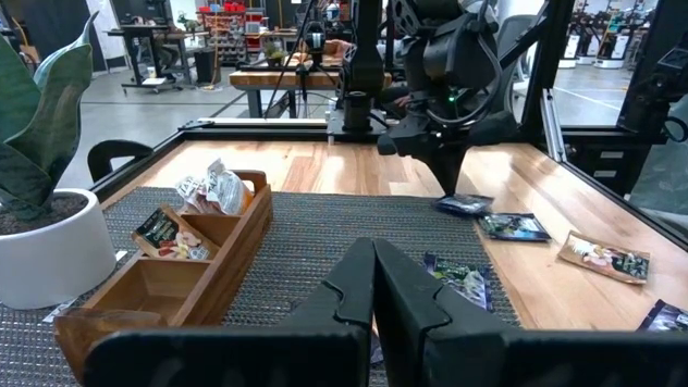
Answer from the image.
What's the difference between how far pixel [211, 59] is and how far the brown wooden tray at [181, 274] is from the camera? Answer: 3.782 metres
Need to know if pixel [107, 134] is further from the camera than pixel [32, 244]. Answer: Yep
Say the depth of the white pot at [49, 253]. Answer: 0.299 metres
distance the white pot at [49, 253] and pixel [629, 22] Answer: 4.876 metres
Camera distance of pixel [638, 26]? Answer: 3.553 metres
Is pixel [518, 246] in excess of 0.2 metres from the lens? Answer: Yep
